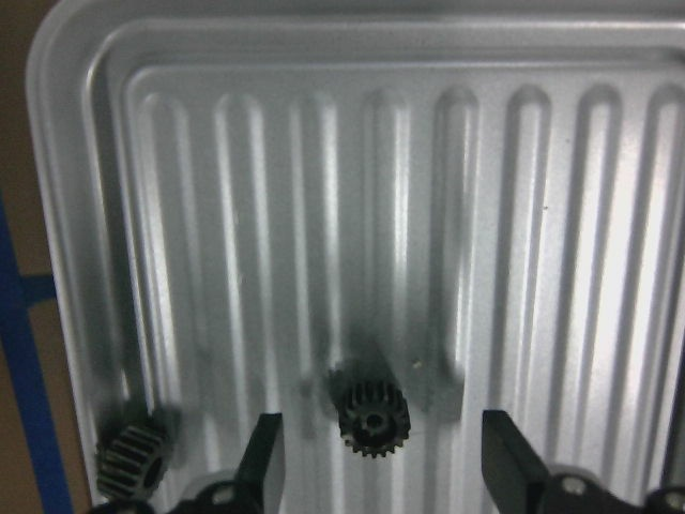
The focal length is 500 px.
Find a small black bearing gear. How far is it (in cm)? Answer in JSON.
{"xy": [375, 412], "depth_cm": 15.1}
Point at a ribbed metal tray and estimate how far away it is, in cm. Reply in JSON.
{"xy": [286, 192], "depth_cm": 14.4}
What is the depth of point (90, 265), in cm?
14.0
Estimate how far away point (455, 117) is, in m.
0.140
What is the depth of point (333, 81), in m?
0.137
